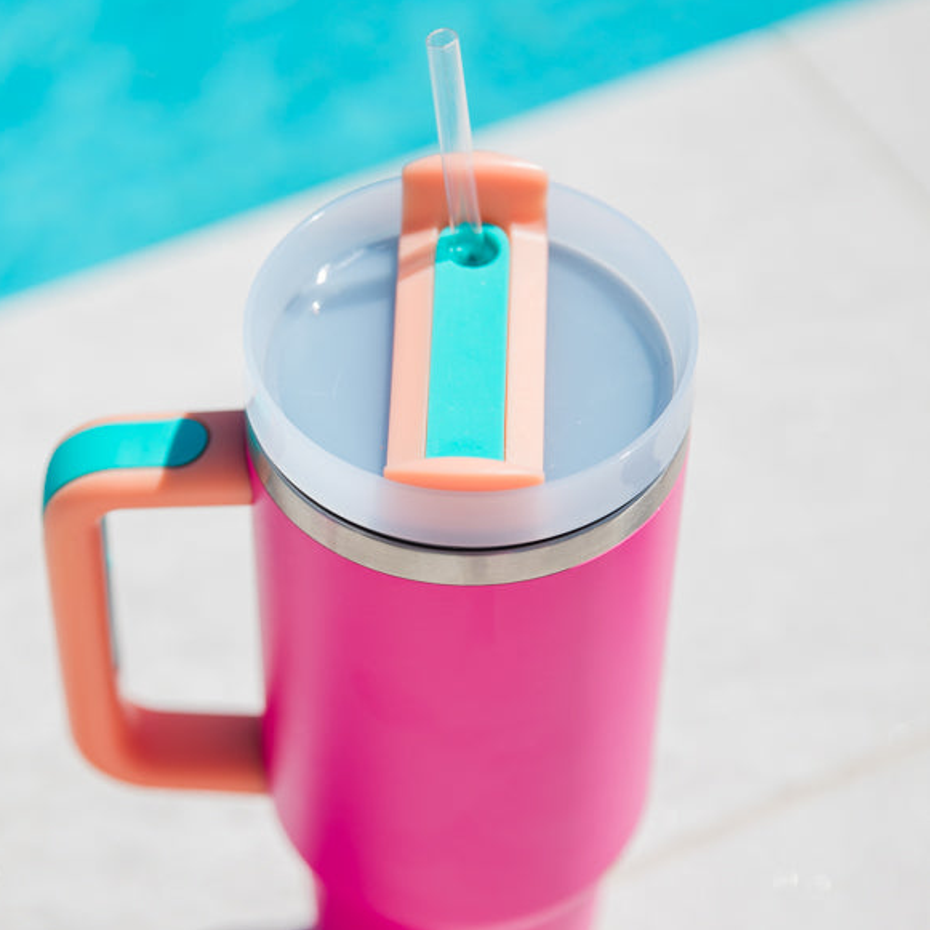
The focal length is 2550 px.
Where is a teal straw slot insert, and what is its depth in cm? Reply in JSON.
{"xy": [469, 349], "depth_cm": 58.0}
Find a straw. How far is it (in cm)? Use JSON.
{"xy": [455, 143], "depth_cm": 58.9}
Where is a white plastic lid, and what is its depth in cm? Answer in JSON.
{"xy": [585, 372], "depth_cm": 59.5}
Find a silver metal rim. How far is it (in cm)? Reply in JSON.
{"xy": [463, 561], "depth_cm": 57.0}
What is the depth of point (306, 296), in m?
0.613
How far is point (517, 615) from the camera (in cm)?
58.6
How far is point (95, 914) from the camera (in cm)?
80.4
